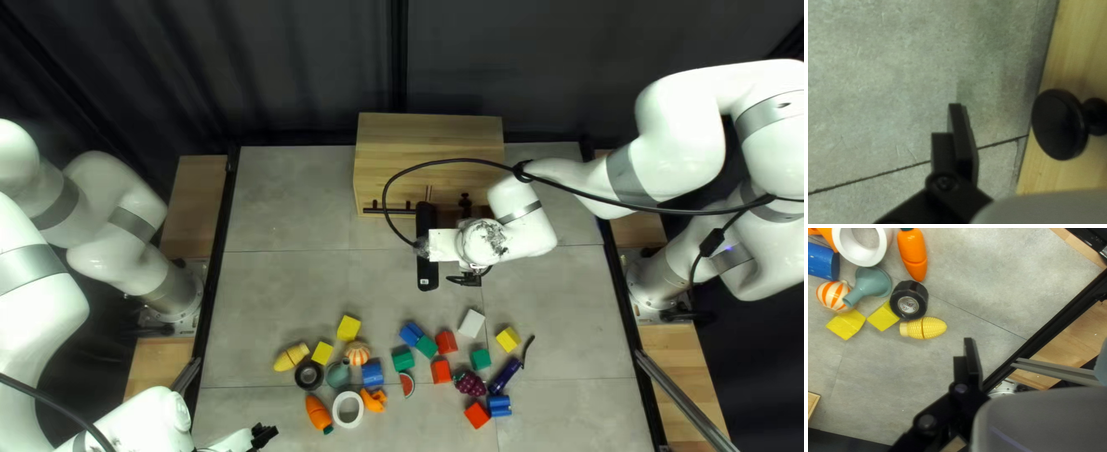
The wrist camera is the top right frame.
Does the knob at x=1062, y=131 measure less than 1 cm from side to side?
no

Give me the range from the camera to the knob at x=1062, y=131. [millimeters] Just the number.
167

